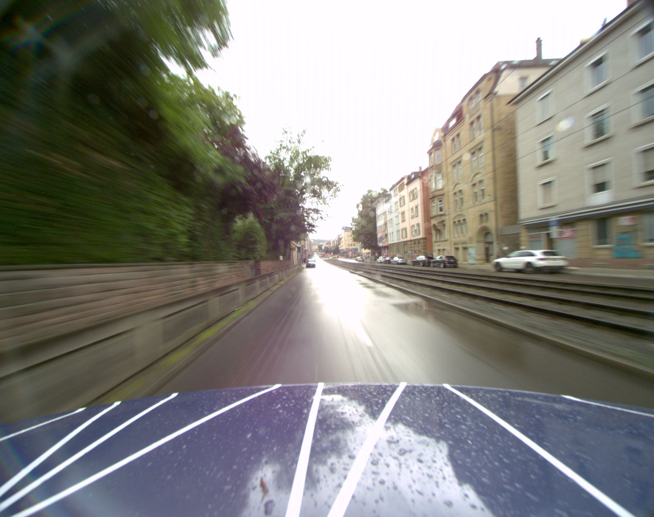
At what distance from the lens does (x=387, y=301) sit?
9.21 metres

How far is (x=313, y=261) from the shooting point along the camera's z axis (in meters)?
42.1

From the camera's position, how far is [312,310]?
7884 mm

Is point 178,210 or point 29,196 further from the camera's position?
point 178,210

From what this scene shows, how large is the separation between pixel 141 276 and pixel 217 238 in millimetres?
5823

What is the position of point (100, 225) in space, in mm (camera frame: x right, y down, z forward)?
(-4915, -716, 5169)

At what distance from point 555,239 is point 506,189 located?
947cm

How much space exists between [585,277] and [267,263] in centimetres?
2194

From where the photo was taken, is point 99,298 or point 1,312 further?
point 99,298

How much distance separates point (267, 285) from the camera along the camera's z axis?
37.8 feet

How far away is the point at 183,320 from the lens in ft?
13.8

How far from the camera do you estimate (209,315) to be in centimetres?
518

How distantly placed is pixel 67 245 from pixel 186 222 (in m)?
4.27

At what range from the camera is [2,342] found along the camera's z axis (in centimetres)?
327

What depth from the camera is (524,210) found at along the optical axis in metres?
21.8

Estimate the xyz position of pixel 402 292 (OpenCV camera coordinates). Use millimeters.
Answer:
(3322, 1509, 10863)

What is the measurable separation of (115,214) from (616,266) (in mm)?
24887

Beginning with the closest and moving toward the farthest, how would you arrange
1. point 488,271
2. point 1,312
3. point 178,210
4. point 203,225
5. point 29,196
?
1. point 1,312
2. point 29,196
3. point 178,210
4. point 203,225
5. point 488,271

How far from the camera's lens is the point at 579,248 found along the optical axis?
17.6 meters

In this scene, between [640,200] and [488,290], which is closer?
[488,290]

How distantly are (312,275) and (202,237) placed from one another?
44.3 ft

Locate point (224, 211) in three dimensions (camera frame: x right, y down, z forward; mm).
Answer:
(-5390, -2464, 12630)

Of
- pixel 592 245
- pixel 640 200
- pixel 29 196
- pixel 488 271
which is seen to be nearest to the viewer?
pixel 29 196
